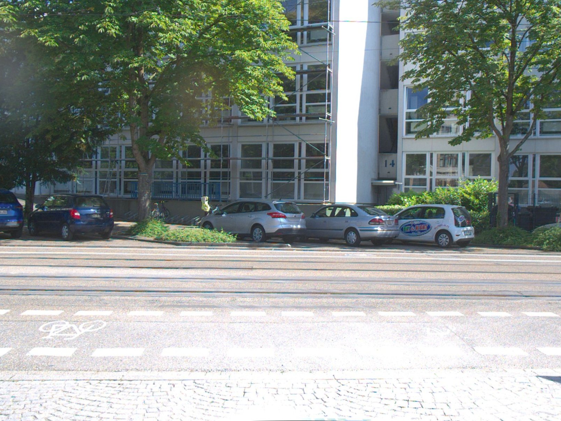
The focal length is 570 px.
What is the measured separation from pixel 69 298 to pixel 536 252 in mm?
15000

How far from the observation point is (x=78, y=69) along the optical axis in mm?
17126

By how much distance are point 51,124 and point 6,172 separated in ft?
9.90

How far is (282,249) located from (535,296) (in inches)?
368

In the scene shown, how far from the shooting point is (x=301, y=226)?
64.3ft

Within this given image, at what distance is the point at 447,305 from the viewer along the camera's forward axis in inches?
339

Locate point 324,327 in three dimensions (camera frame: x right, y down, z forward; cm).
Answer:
(57, 142, 719)

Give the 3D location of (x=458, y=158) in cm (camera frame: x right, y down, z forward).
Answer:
(1012, -281, 3199)

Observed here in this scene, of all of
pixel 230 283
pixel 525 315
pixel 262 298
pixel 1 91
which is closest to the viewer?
pixel 525 315

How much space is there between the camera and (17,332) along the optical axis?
6.87m

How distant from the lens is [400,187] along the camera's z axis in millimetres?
33284

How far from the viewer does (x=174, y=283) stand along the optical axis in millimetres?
10211

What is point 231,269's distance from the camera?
12445mm

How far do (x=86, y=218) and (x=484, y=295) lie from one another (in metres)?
13.6

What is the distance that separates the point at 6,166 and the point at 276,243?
13120mm

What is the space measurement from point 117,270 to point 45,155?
13.8 m

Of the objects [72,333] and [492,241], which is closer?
[72,333]

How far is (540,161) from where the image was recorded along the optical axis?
104 ft

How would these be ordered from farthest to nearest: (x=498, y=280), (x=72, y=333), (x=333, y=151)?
(x=333, y=151)
(x=498, y=280)
(x=72, y=333)

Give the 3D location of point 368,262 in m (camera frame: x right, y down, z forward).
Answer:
(2.21, 1.24, 14.14)

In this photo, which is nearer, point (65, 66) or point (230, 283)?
point (230, 283)

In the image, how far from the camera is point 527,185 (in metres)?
32.0

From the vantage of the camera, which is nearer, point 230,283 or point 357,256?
point 230,283
